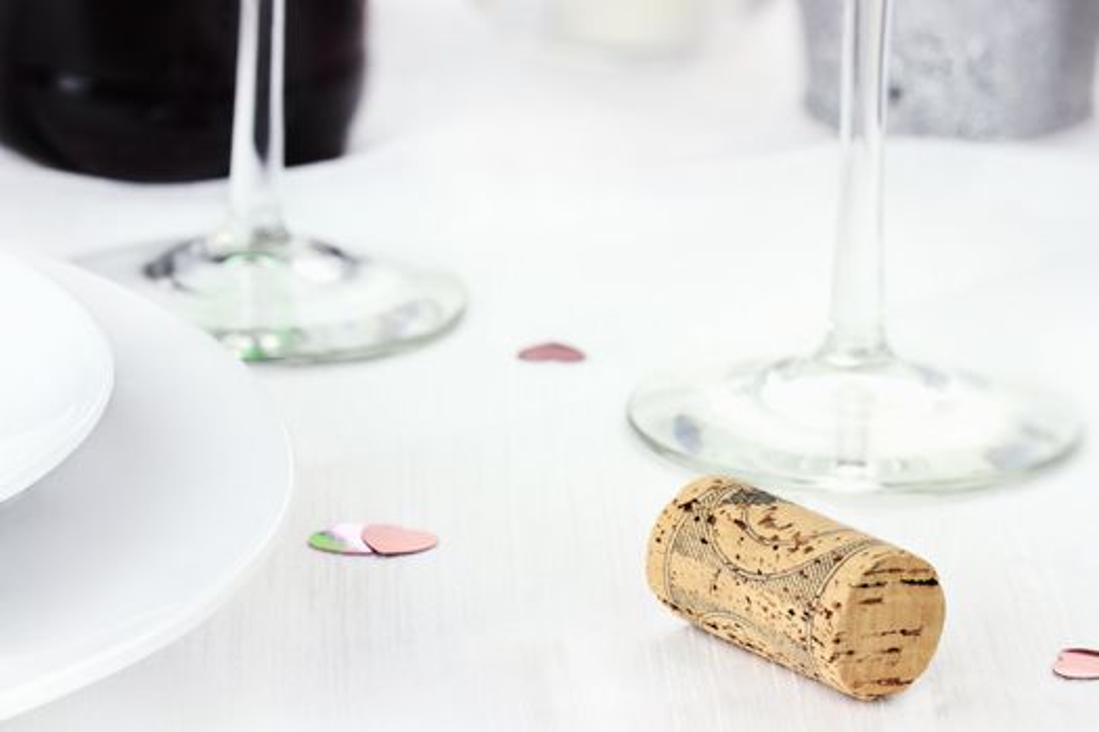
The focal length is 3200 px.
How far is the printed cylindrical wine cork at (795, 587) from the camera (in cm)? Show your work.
Edges: (653, 523), (936, 649)
Actual size ~ 5.0 cm
Apparent size = sqrt((936 - 653)**2 + (649 - 523)**2) = 310 px
Depth = focal length * actual size / apparent size = 3200 * 5.0 / 310 = 51.6 cm
